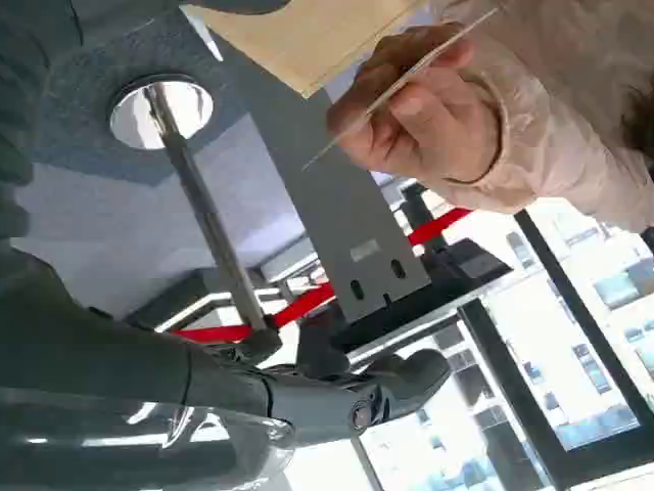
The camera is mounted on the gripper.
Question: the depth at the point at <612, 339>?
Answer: The point at <612, 339> has a depth from the camera of 247 centimeters.

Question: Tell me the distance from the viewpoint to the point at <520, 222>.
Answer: The image puts the point at <520, 222> at a depth of 286 centimeters.

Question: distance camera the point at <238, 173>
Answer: In camera coordinates, the point at <238, 173> has a depth of 212 centimeters.

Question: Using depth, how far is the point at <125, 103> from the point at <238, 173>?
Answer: From the point at <125, 103> to the point at <238, 173> it is 78 centimeters.

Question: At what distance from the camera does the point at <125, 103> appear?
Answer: Seen from the camera, the point at <125, 103> lies at a depth of 138 centimeters.

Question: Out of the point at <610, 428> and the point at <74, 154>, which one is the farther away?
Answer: Depth comparison of the point at <610, 428> and the point at <74, 154>: the farther is the point at <610, 428>.

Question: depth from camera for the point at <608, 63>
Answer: The depth of the point at <608, 63> is 65 centimeters.

